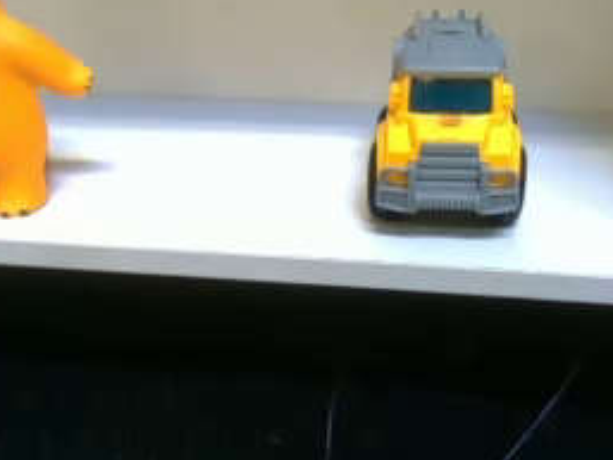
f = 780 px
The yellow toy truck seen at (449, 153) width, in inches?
2.1 in.
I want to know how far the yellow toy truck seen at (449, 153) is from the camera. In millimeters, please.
290 mm.
